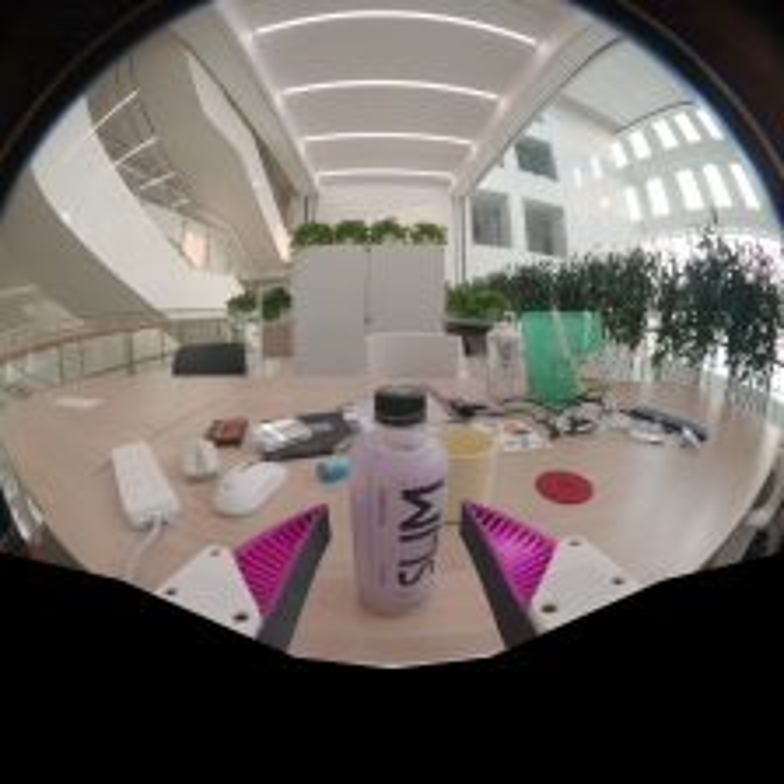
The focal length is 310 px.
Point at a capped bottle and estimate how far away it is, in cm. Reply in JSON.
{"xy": [407, 509], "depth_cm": 16.5}
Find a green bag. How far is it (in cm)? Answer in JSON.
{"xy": [561, 351], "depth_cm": 75.9}
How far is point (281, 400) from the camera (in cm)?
79.6
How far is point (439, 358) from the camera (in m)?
1.21
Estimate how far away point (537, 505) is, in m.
0.33
